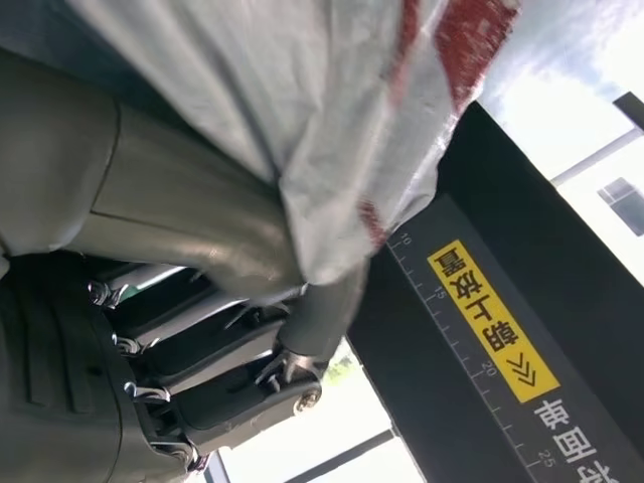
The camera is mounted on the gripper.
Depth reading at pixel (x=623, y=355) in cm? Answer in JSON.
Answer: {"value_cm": 22.3}
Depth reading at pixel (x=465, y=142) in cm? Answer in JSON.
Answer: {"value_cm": 27.7}
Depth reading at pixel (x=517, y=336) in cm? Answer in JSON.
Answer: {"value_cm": 24.3}
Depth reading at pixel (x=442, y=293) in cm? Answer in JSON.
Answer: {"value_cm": 26.4}
